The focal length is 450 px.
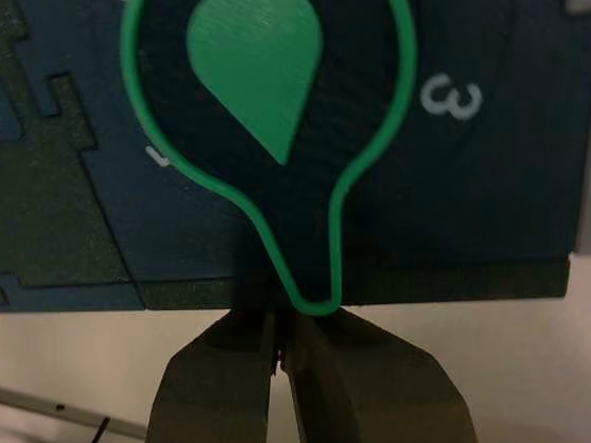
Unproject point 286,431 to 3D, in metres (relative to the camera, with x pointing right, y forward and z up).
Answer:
(-0.007, 0.286, -0.135)

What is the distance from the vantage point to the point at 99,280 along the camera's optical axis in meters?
0.111

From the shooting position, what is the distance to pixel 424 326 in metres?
0.223

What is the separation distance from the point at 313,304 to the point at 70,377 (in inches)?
10.31

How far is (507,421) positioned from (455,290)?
0.617 feet

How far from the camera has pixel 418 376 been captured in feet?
0.261

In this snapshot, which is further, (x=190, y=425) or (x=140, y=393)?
(x=140, y=393)

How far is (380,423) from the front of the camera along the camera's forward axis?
0.236ft

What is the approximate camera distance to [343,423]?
7.7cm

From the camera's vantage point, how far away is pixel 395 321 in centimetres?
22.4

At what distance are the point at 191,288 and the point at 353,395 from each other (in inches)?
2.01

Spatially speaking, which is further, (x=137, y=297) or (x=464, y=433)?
(x=137, y=297)

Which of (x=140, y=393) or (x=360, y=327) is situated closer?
(x=360, y=327)

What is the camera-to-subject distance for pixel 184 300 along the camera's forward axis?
11.1cm

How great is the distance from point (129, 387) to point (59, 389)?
0.193ft

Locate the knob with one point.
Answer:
(254, 49)

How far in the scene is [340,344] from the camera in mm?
91

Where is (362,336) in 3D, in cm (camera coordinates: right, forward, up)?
(1.4, 9.6, -2.4)
